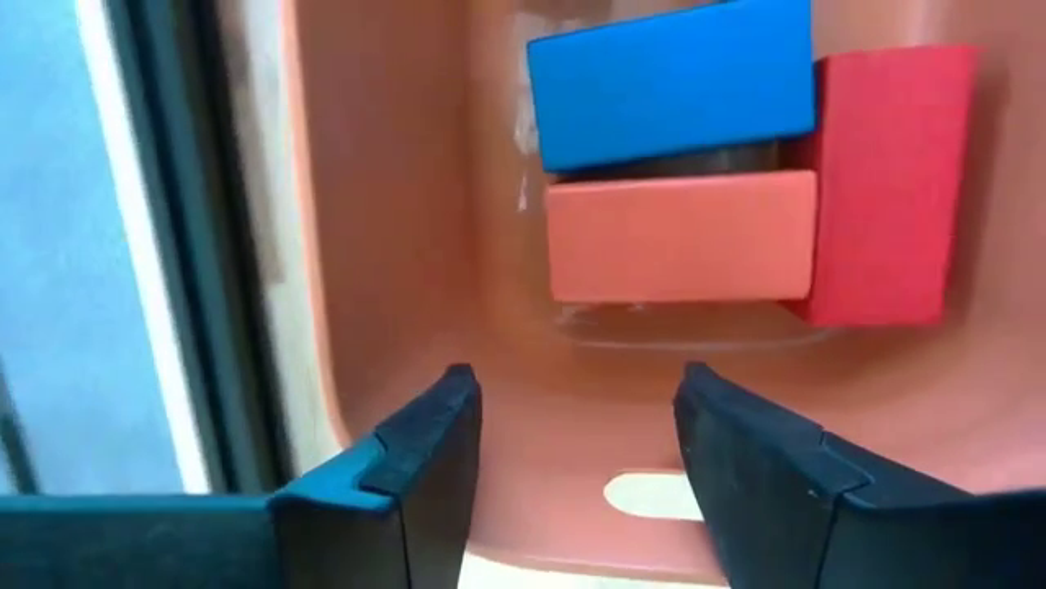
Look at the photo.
1. Which direction, left or right from the camera's perspective, does the orange block near x=670, y=239 travel if someone pushes it directly toward the red block near x=885, y=149?
Right.
2. After swapping the red block near x=885, y=149 with the orange block near x=670, y=239, is the orange block near x=670, y=239 on the left or right side of the red block near x=885, y=149, as seen by the camera?
Right.
